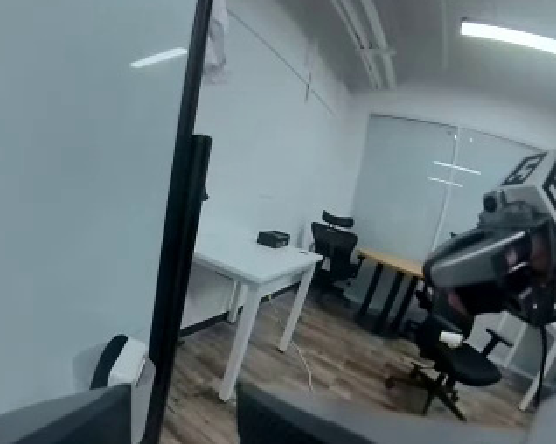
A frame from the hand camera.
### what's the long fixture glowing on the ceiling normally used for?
It's a light, used for lighting up the room.

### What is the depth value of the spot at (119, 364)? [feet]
0.6 ft

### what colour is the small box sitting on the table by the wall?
The small box is black.

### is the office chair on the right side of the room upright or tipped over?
It's upright, standing on its base.

